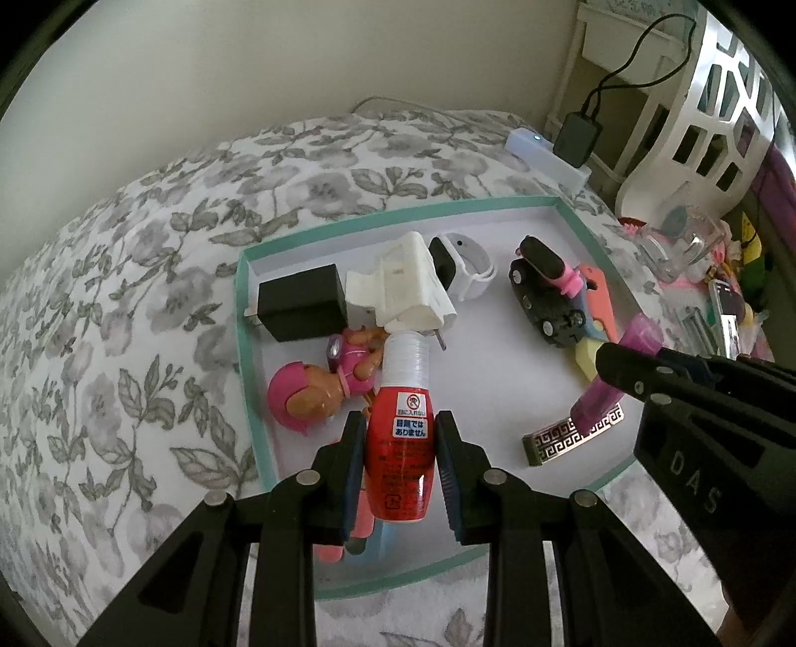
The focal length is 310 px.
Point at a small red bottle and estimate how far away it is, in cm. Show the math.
Location: (399, 446)
Opposite edges: (368, 426), (433, 426)
Apparent span = 433 - 368 = 65 px
True span ≈ 2.4 cm
Depth = focal length * true span / apparent span = 310 * 2.4 / 65 = 11.4 cm
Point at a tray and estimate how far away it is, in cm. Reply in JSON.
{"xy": [490, 340], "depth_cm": 20.5}
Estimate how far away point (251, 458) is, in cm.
16.8
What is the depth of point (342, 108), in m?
0.374
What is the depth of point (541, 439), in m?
0.164
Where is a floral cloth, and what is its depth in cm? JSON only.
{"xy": [158, 396], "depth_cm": 18.0}
